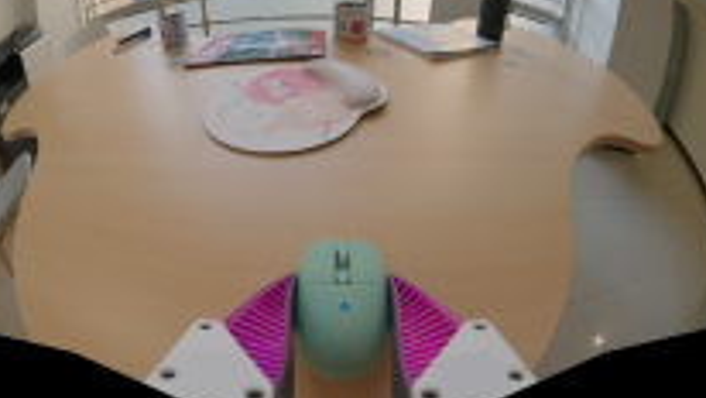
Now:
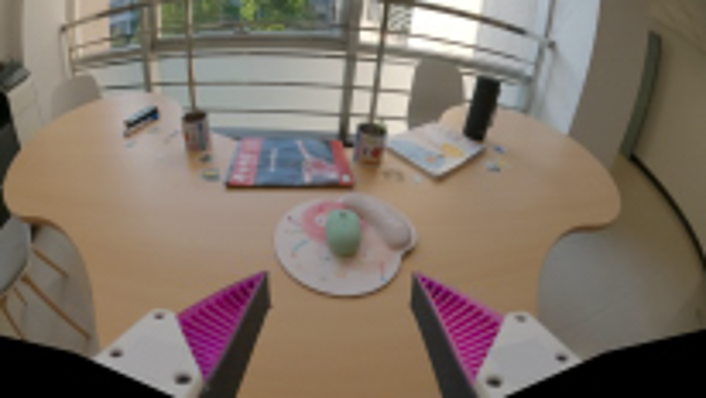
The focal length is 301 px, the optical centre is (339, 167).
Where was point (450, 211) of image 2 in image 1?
[444, 84]
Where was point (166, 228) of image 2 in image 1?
[114, 106]
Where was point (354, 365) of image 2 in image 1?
[240, 242]
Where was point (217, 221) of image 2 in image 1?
[162, 94]
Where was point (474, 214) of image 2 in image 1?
[478, 92]
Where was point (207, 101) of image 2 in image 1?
hidden
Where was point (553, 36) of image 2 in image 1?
out of view
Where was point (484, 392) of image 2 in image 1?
on the gripper
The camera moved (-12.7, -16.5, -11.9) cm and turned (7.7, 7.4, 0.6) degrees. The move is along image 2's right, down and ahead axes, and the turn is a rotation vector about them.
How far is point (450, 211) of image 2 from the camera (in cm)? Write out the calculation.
In image 1: (444, 84)
Lens distortion: too large to triangulate
Estimated depth ≈ 60.5 cm
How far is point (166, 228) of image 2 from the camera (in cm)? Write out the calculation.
In image 1: (114, 106)
Lens distortion: too large to triangulate
Estimated depth ≈ 48.6 cm
